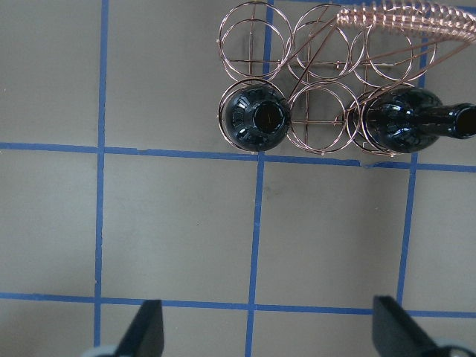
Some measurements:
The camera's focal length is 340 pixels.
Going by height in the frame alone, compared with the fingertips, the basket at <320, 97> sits higher.
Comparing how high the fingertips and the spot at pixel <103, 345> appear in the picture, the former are higher.
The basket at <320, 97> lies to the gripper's right.
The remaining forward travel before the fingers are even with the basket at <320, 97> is 368 millimetres.
